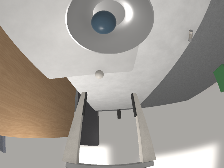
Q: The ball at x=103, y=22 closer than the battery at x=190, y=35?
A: yes
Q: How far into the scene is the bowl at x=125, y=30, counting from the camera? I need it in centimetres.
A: approximately 23.5 cm
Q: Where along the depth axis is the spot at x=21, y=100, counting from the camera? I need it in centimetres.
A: approximately 37.8 cm
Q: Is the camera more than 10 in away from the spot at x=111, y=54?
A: yes
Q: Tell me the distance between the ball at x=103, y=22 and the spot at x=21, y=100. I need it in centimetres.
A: approximately 57.3 cm
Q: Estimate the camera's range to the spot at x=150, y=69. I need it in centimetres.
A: approximately 44.2 cm
